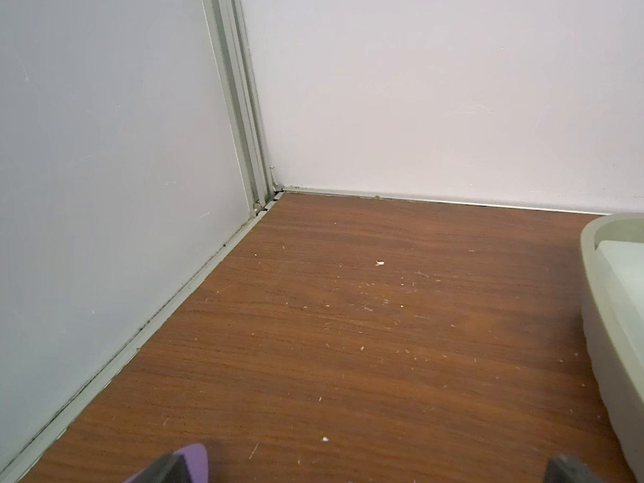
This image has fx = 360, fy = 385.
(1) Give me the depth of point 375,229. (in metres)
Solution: 0.394m
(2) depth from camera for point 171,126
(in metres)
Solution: 0.393m
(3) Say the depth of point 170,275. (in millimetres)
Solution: 386mm
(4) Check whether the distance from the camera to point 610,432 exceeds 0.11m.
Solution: Yes
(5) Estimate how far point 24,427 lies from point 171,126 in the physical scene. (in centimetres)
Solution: 26.6cm
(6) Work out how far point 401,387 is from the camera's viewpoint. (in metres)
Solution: 0.233m
